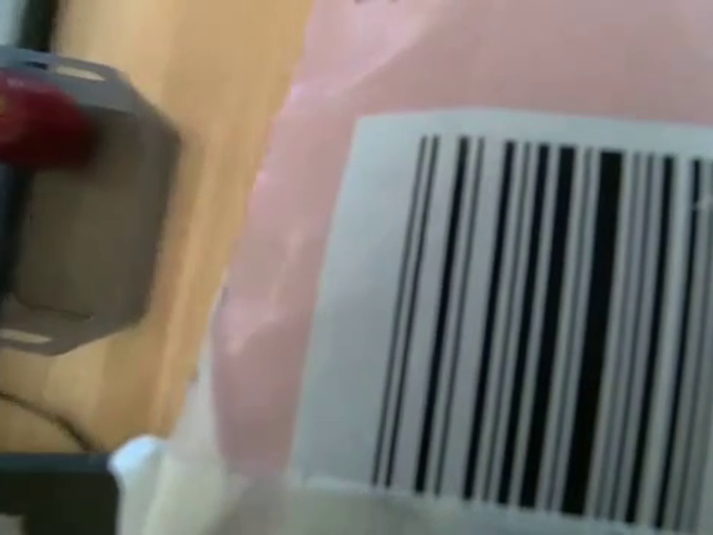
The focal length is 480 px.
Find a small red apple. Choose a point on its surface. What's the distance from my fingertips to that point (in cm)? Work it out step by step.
Where the fingertips would meet: pixel (435, 356), depth ≈ 11.0 cm
Small red apple: pixel (21, 119), depth ≈ 32.2 cm
Forward = object depth - fingertip depth = 32.2 - 11.0 = 21.2 cm
Right of the fingertips ≈ -26.1 cm
Down from the fingertips ≈ -12.3 cm
Straight-line distance = sqrt(forward^2 + right^2 + down^2) = sqrt(21.2^2 + (-26.1)^2 + (-12.3)^2) = 35.8 cm
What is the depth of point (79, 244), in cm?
39.6
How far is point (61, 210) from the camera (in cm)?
39.7
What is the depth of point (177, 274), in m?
0.394
